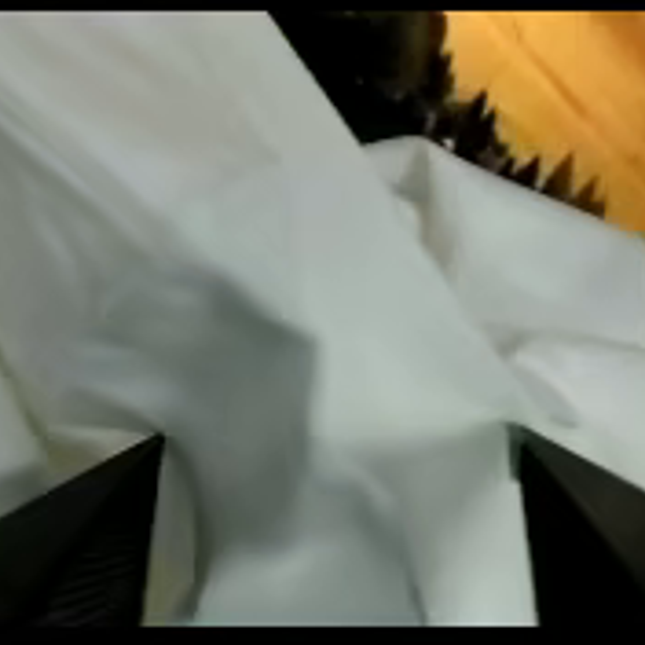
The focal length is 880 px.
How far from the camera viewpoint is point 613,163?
19.9cm

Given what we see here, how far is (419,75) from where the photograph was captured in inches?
7.18

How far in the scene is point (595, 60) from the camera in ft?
0.626

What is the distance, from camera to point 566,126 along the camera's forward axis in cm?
19.4

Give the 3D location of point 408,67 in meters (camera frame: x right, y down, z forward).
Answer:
(0.018, -0.052, 0.181)

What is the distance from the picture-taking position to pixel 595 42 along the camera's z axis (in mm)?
189

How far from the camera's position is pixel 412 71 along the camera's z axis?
0.597 feet

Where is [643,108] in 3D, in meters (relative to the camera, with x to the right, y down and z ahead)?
(0.071, -0.048, 0.197)

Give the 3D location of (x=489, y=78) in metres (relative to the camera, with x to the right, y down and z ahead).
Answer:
(0.035, -0.052, 0.187)

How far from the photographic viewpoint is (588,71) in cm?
19.1

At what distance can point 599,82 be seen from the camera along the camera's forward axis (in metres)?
0.193

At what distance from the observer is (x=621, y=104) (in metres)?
0.196
